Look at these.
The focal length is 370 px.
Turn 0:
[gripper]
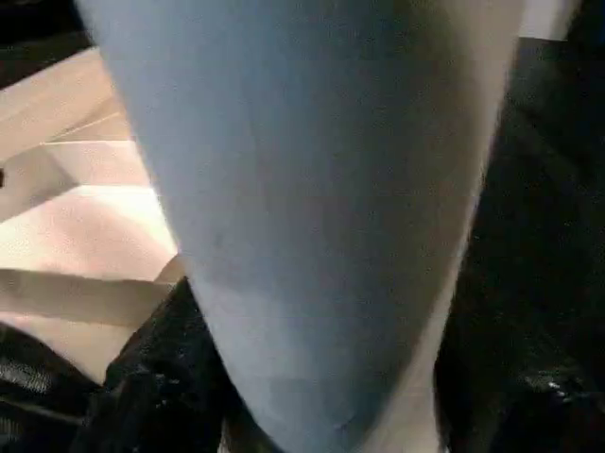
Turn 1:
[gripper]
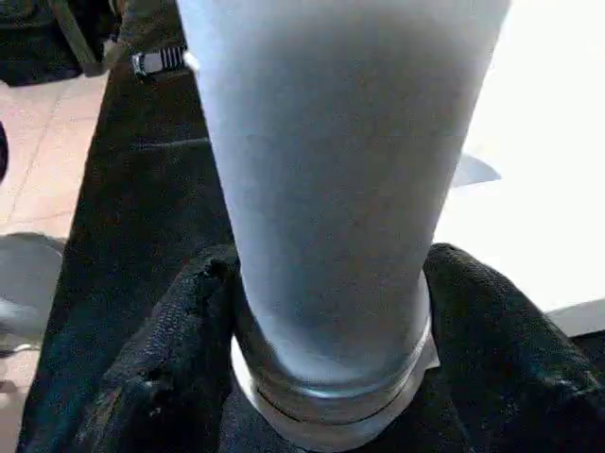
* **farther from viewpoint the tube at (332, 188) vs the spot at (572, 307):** The spot at (572, 307).
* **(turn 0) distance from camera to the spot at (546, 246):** 7 inches.
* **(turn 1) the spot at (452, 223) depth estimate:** 6 inches.
